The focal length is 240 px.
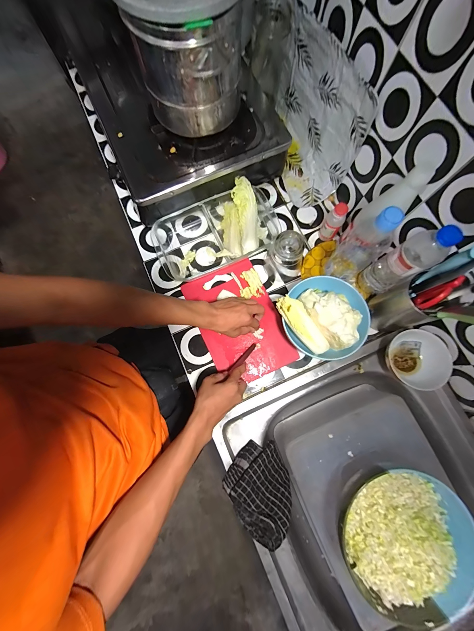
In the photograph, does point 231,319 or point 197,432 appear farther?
point 231,319

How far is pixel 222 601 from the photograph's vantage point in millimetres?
1052

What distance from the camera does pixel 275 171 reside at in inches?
23.38

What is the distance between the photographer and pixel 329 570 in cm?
53.2

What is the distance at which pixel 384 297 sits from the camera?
1.603 feet

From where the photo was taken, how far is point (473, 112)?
0.30m

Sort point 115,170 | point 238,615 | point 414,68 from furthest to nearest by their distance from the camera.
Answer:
point 238,615 > point 115,170 > point 414,68

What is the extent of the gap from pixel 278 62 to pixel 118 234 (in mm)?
1183

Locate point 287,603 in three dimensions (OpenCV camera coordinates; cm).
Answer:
(9.2, 52.2, 43.1)

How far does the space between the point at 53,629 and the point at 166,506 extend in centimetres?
13.6

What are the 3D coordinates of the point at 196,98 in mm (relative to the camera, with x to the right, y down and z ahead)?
(-70, -380, 416)

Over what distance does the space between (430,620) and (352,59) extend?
88.0 centimetres

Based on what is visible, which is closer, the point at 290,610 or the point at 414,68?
the point at 414,68

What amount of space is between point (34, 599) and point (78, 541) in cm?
6.7

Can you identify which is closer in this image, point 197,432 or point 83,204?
point 197,432

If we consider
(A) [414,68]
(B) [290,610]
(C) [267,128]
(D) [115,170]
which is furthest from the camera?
(C) [267,128]

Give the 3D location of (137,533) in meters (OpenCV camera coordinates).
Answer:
(-0.127, 0.279, 0.304)

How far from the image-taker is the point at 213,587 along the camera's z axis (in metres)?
1.07

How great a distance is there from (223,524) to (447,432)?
108.6 cm

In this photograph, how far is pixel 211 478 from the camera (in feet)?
3.83

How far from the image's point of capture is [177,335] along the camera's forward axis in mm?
556

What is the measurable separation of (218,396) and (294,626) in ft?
1.43

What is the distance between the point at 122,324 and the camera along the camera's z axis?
37.0 centimetres
